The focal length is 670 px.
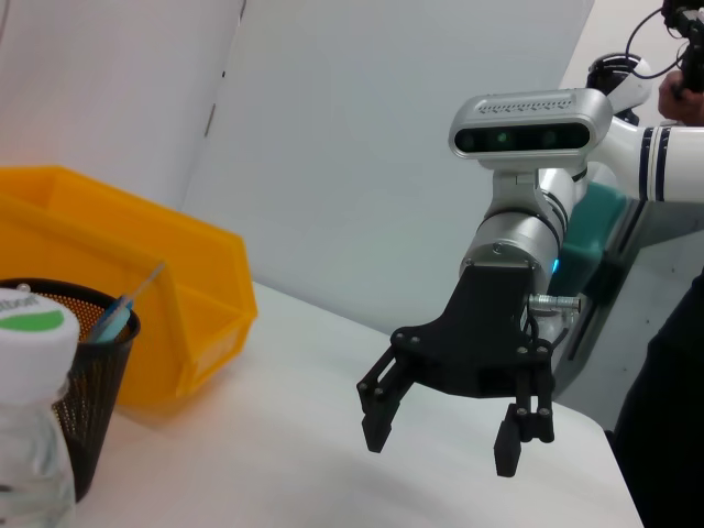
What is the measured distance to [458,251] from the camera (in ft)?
2.805

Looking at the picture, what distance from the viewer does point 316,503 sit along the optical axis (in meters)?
0.456

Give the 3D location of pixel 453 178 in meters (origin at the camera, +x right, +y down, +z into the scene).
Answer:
(0.138, -0.111, 0.840)

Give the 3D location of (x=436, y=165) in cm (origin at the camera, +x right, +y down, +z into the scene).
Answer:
(11.6, -12.7, 84.1)

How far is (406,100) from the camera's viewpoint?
83.4 centimetres

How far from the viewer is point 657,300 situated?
1953mm

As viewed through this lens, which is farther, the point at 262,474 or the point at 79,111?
the point at 79,111

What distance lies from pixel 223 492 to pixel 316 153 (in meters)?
0.526

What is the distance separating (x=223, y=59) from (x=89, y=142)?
0.277 m

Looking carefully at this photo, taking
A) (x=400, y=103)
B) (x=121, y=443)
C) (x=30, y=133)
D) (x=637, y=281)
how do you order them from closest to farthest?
(x=121, y=443), (x=30, y=133), (x=400, y=103), (x=637, y=281)

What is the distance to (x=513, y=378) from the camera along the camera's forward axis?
0.392 m

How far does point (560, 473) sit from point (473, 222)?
32.9 cm

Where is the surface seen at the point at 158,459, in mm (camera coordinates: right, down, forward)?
(-122, 127, 444)

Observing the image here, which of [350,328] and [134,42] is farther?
[350,328]

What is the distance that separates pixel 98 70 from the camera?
2.021 ft

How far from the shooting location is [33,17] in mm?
510

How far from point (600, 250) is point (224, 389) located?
1.215m

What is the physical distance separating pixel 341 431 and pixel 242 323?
12.4 centimetres

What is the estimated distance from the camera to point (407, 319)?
884mm

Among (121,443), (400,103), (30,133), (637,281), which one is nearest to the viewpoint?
(121,443)

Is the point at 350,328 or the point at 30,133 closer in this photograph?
the point at 30,133

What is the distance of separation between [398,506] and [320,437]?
0.091 meters

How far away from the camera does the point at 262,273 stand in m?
0.911
